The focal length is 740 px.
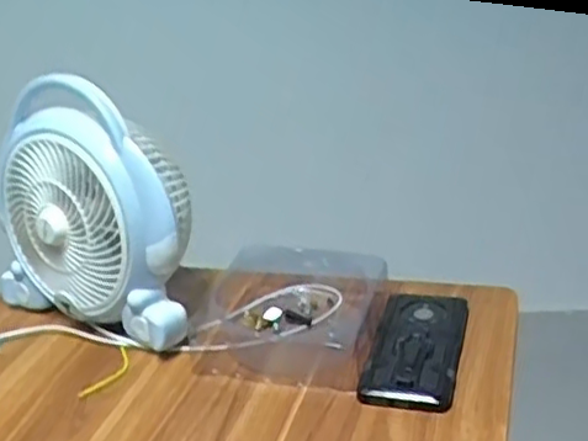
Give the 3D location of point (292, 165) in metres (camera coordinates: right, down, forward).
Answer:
(-0.002, -0.070, 0.946)

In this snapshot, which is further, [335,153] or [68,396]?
[335,153]

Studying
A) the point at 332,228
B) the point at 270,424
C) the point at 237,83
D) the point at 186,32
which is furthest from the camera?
the point at 186,32

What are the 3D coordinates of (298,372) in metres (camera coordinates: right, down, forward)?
(0.005, 0.143, 0.700)

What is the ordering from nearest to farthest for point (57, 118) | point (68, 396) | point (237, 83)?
1. point (68, 396)
2. point (57, 118)
3. point (237, 83)

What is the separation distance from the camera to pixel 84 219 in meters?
0.753

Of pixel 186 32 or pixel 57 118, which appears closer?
pixel 57 118

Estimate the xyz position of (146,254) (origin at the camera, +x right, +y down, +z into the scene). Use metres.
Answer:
(-0.148, 0.034, 0.742)

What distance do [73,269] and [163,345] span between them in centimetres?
12.8

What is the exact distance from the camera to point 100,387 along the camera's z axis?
0.716 metres

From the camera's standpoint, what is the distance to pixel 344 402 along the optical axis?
66.0 centimetres

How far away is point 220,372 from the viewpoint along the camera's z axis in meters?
0.723

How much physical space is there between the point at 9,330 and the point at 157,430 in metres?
0.266

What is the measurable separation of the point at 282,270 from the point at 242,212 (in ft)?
0.894

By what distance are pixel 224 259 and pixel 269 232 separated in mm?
159

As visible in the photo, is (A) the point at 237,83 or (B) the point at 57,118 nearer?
(B) the point at 57,118

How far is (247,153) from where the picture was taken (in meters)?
1.026

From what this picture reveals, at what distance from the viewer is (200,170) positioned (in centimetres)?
116.8

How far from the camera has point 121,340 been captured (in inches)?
31.02

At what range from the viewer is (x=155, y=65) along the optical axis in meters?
1.358

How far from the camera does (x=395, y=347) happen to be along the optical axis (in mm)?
696

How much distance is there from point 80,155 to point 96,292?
0.143 metres

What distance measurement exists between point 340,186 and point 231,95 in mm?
305
